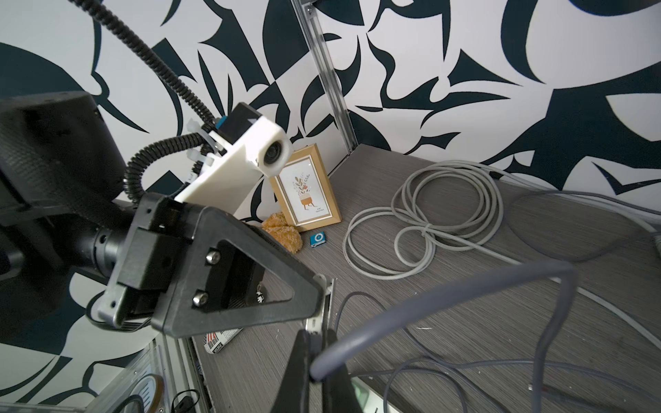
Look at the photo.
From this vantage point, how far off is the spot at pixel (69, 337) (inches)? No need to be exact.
About 19 inches
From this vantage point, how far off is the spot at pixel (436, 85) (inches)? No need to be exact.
About 19 inches
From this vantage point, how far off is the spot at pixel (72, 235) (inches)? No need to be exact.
About 6 inches
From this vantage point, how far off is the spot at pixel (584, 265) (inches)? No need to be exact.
About 14 inches
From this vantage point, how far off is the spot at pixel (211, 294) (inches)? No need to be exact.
About 5 inches
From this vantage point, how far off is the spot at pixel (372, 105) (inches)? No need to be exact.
About 25 inches
